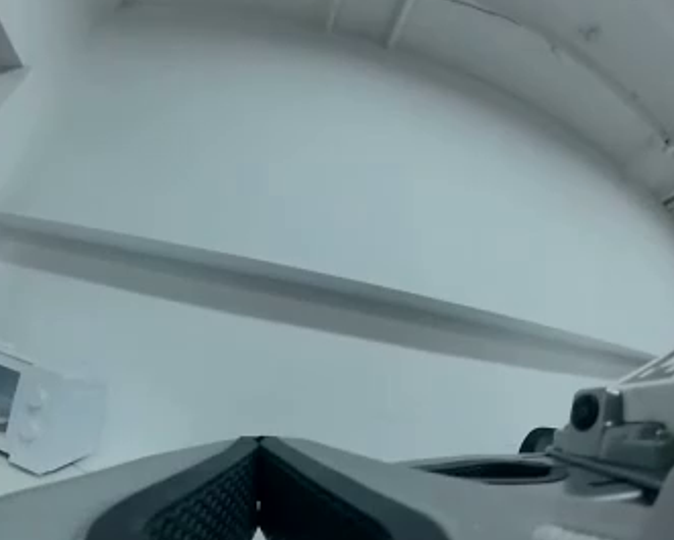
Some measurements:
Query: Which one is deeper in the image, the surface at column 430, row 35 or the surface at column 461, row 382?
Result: the surface at column 430, row 35
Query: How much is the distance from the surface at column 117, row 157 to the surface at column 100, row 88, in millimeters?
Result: 505 millimetres
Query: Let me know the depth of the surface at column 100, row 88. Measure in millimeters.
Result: 1052 millimetres
